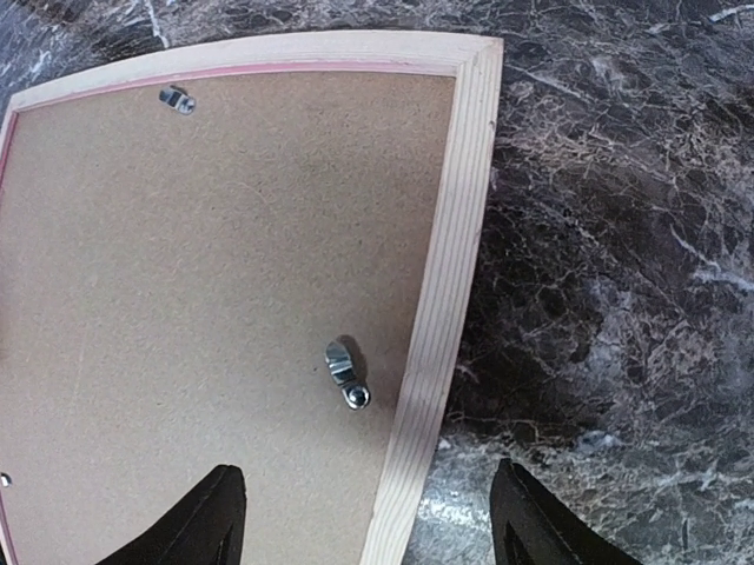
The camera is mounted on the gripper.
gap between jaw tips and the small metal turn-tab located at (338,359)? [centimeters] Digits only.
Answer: 5
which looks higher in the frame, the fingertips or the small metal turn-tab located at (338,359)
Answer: the small metal turn-tab located at (338,359)
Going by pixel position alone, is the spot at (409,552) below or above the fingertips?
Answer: below
